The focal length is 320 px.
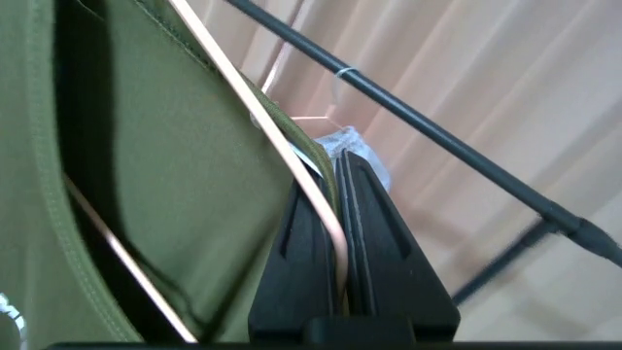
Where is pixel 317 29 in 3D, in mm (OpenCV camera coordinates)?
(15, -281, 605)

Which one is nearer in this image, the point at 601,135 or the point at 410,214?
the point at 601,135

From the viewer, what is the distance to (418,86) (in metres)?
0.588

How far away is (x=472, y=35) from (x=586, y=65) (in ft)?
0.564

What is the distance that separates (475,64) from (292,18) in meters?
0.347

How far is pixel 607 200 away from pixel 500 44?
1.111 feet

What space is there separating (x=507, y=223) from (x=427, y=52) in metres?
0.375

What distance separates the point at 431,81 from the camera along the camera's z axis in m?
0.574

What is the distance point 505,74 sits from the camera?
1.708 ft

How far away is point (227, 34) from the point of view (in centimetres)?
67.9

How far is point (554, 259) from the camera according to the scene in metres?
0.626

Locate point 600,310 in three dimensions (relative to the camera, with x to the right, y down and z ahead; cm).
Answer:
(59.3, 27.6, 63.7)

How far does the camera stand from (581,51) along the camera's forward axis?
474 millimetres

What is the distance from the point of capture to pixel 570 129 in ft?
1.703

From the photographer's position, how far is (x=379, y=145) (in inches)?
26.46

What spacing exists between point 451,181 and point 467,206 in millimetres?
65

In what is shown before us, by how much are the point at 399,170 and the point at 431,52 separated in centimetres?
24.0

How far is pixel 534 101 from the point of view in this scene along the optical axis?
52.1 centimetres

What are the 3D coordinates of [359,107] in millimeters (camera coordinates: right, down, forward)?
(102, -140, 648)
